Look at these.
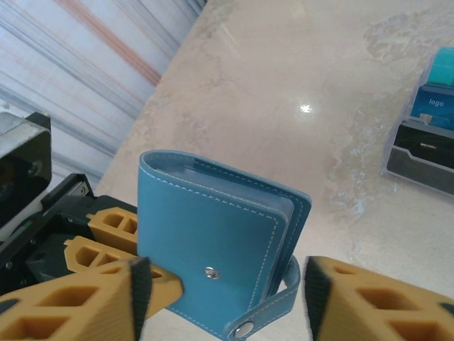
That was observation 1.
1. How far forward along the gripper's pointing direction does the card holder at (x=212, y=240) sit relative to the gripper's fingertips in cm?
2.9 centimeters
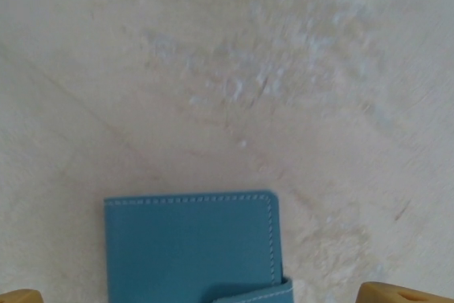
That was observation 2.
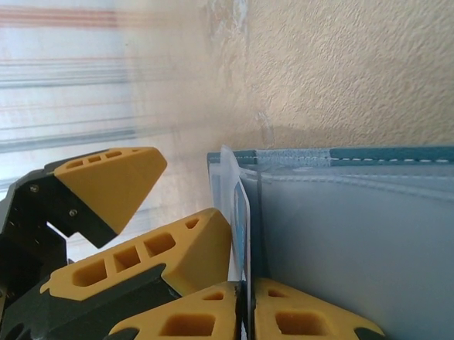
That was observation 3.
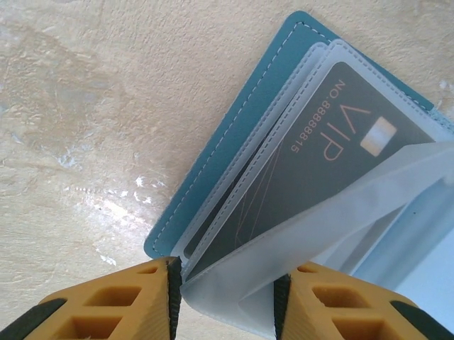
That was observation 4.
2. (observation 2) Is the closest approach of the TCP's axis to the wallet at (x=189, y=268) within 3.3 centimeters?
yes
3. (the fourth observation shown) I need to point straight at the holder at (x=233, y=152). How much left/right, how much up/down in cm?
0.2 centimeters to the right, then 3.2 centimeters up
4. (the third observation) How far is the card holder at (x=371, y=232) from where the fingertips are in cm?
4.6 centimeters
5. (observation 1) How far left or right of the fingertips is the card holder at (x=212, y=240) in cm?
0.7 centimeters to the left
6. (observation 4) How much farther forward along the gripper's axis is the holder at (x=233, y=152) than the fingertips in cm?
2.5 centimeters
